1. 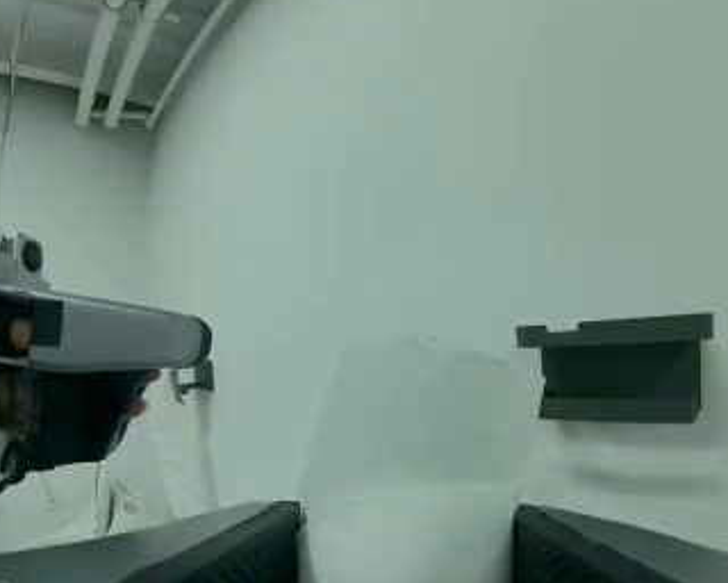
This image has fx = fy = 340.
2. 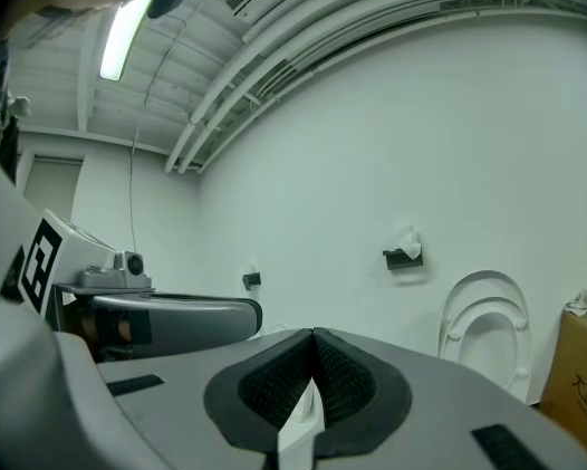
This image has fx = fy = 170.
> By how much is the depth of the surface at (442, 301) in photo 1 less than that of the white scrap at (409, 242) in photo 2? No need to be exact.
150 mm.
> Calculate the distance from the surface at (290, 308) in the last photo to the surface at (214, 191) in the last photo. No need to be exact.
1653 mm.
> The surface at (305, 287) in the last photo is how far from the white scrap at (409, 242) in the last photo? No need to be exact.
693 mm.
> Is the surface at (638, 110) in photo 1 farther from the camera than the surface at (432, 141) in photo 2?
No.
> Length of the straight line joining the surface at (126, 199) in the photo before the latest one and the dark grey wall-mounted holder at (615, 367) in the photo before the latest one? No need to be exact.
2510 mm.
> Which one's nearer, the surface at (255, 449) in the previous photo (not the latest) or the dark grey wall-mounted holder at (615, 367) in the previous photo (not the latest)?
The dark grey wall-mounted holder at (615, 367) in the previous photo (not the latest).
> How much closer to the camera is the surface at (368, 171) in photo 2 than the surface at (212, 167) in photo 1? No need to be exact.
333 mm.
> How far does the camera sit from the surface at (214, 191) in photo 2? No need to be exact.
1990 mm.
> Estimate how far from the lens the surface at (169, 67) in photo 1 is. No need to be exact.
1912 mm.
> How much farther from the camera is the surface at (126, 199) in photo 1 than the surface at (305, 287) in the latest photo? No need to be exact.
894 mm.
